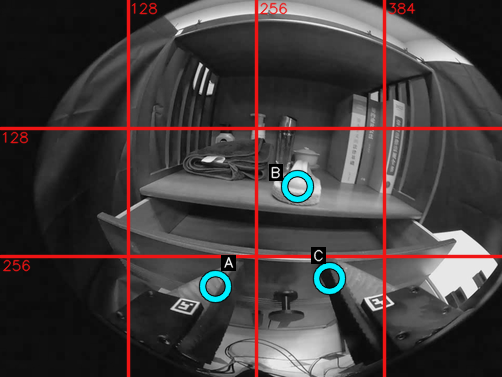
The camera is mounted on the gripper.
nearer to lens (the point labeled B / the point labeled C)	point labeled C
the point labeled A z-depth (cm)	9.7
